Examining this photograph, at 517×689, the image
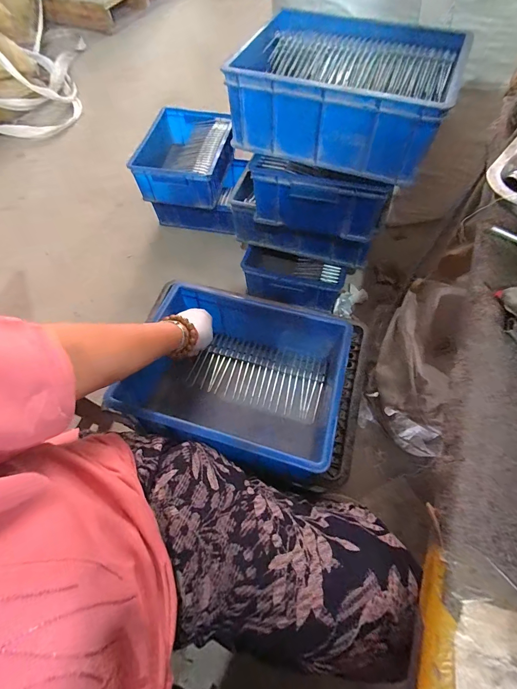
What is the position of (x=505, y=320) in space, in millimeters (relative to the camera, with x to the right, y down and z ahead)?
(236, -23, 308)

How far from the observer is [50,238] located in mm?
1198

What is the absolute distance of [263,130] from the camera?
63.9cm

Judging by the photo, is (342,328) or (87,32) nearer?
(342,328)

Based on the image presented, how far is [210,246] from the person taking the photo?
3.760 ft

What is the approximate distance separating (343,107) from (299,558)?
66.4 cm

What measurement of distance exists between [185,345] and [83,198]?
3.625ft

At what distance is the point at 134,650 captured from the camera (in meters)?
0.272

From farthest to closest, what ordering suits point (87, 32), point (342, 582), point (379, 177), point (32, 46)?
point (87, 32)
point (32, 46)
point (379, 177)
point (342, 582)

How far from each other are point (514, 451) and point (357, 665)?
9.11 inches

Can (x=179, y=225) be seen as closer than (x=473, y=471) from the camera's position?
No

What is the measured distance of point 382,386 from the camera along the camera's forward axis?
773 mm

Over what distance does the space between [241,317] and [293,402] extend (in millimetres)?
190

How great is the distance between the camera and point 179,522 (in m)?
0.358

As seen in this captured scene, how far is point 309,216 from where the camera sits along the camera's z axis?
732mm

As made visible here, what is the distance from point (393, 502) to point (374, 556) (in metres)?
0.506

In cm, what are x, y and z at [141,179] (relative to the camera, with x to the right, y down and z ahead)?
(-36.0, -51.0, 98.0)

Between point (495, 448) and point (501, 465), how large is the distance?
0.013 meters

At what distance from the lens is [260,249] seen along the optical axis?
3.614ft

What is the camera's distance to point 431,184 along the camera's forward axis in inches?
38.77

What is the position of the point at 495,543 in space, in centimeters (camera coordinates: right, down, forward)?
(17.0, 14.3, 23.4)

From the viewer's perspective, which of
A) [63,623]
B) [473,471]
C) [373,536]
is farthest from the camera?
[373,536]

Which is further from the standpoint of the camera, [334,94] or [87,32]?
[87,32]
